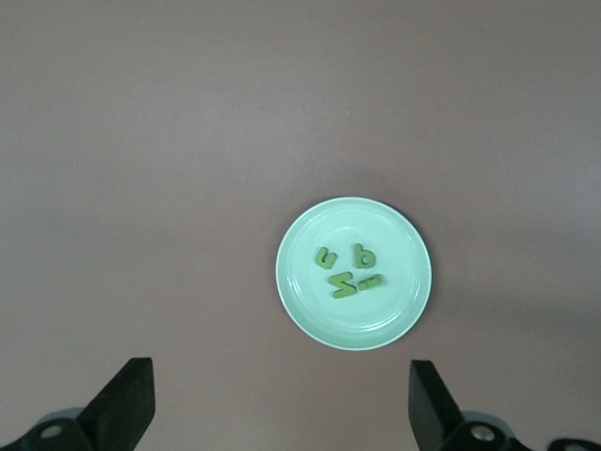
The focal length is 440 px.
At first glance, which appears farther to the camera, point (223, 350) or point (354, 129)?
point (223, 350)

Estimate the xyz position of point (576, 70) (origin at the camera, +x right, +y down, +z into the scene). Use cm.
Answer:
(32.5, -18.2, 49.8)

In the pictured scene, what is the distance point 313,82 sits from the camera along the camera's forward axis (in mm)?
567

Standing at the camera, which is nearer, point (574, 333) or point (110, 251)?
point (574, 333)

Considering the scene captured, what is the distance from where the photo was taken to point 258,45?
1.896 feet

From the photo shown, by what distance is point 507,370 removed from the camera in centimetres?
55.1

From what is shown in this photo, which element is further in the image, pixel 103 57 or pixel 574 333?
pixel 103 57

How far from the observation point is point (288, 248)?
58.0 centimetres

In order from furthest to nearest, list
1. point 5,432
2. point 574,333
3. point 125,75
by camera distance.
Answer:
point 5,432
point 125,75
point 574,333

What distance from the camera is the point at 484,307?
1.800 feet

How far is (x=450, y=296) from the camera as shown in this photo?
557 millimetres

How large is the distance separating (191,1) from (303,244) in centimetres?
36.6

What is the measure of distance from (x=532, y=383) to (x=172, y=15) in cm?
68.5

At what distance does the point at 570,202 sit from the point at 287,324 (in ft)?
1.290

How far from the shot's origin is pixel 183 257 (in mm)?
635

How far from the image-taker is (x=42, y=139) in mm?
667

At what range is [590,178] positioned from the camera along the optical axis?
0.506 m

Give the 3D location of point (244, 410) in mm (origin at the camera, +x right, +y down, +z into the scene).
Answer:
(-81, 270, 638)

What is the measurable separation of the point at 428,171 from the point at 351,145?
104 mm

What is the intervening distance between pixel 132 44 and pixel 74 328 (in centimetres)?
44.1

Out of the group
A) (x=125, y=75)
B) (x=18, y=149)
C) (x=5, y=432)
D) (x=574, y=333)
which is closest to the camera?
(x=574, y=333)

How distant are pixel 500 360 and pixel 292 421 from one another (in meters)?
0.298

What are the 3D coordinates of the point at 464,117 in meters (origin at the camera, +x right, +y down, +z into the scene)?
(0.203, -0.134, 0.530)
